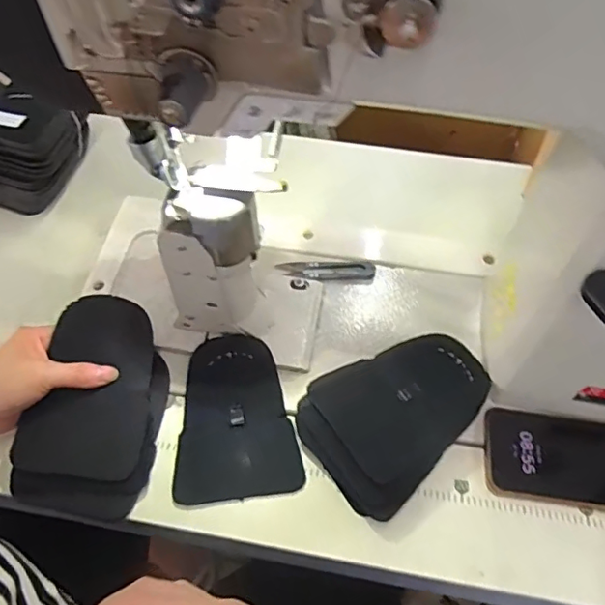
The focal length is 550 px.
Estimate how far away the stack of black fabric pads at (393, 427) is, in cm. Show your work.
Edge pixels: (464, 346), (339, 489)
True size ~ 16.6 cm
Size in the image = sqrt((464 - 339)**2 + (489 - 346)**2) = 190 px
Distance from the camera = focal length * true size / size in the image = 550 * 16.6 / 190 = 48.1 cm
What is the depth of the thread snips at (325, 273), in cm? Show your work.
Edge pixels: (275, 268), (376, 268)
True size ~ 10.5 cm
Size in the image = 376 - 275 = 101 px
Distance from the camera = focal length * true size / size in the image = 550 * 10.5 / 101 = 57.2 cm
